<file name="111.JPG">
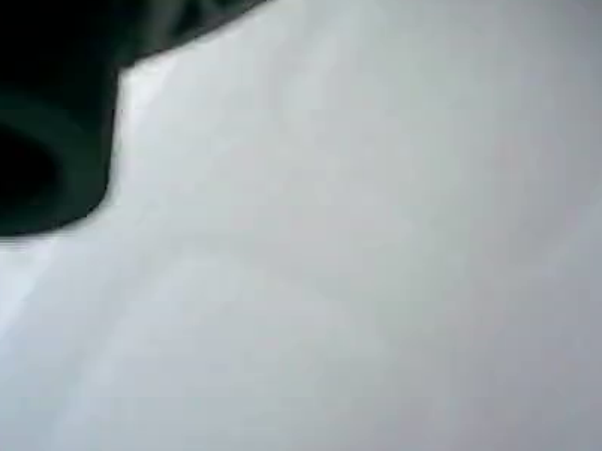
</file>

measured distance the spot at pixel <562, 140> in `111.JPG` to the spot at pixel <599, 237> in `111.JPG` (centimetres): 3.8
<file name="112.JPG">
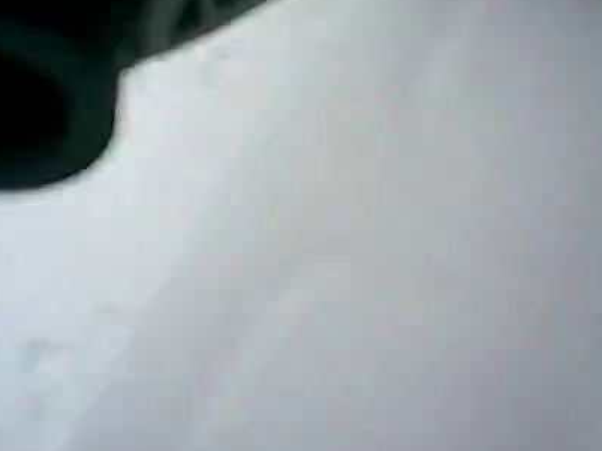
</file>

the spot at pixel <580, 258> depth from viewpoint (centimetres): 21.5
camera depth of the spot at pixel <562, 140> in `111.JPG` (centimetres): 23.6
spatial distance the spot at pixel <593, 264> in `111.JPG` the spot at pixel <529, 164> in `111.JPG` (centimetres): 4.4
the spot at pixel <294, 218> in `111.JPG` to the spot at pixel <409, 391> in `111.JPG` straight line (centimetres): 7.6
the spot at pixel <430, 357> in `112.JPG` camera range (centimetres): 22.3
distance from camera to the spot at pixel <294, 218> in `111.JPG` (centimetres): 23.5
